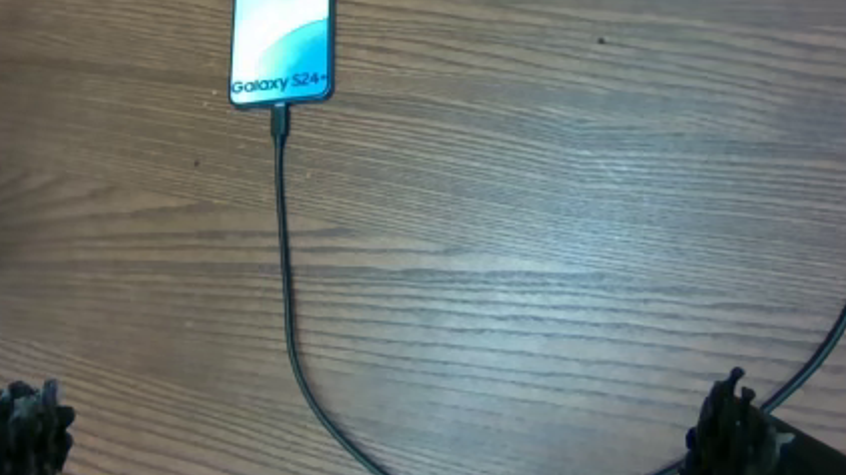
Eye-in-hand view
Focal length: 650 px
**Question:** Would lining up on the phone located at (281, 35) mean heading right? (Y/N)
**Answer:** N

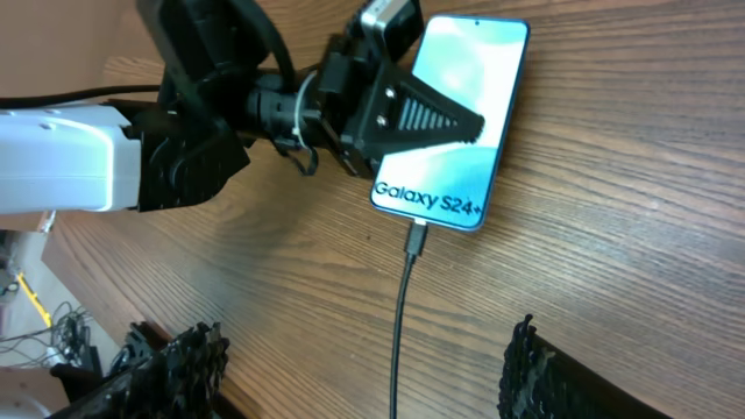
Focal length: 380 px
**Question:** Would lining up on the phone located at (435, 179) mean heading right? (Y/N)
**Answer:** Y

